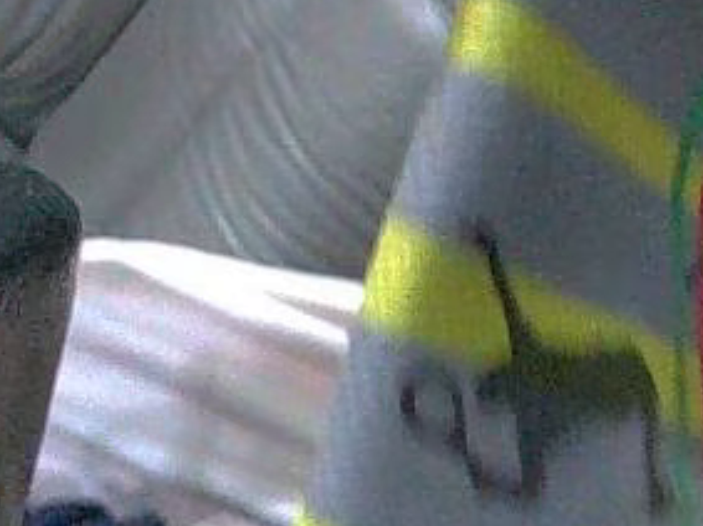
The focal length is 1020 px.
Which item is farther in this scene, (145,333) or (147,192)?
(147,192)

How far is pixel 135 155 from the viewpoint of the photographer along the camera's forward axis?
0.92 m

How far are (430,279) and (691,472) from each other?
1.54 inches

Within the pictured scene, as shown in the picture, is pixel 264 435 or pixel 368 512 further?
pixel 264 435

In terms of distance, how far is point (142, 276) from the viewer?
0.47m

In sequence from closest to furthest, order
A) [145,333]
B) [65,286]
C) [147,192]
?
[65,286], [145,333], [147,192]

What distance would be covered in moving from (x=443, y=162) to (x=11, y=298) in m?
0.04

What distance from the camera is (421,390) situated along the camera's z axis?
102mm

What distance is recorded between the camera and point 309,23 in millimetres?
778

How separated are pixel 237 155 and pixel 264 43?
11.1 centimetres

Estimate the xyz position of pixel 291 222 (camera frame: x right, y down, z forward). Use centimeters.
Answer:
(-4.5, -3.1, 74.3)

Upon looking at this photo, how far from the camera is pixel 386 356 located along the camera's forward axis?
10.1 cm

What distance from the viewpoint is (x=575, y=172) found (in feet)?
0.34

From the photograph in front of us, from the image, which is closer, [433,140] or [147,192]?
[433,140]

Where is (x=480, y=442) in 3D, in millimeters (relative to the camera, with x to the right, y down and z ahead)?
(13, 18, 105)

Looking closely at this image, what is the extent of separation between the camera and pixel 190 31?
93.4 cm

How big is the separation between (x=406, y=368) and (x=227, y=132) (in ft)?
2.35

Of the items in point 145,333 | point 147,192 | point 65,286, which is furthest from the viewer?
point 147,192

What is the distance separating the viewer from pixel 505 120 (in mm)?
99

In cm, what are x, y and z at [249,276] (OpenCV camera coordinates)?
(-5.0, 0.6, 48.9)

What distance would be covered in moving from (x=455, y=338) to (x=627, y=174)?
0.03m

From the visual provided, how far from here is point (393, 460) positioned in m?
0.10

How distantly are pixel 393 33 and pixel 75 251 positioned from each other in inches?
24.94
